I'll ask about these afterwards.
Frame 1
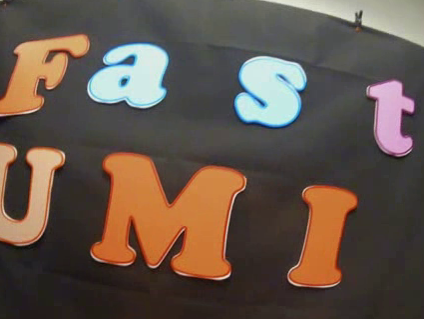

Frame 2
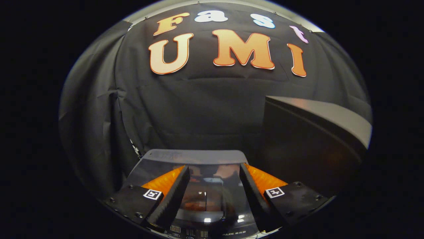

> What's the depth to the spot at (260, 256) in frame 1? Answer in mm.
871mm
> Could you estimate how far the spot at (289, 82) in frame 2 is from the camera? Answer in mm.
536mm
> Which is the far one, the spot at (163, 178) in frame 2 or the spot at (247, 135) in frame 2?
The spot at (247, 135) in frame 2
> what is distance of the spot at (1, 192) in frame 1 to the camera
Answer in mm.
887mm
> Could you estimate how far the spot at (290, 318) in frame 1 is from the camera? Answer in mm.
820mm
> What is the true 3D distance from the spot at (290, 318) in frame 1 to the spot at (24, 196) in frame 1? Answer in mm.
906mm
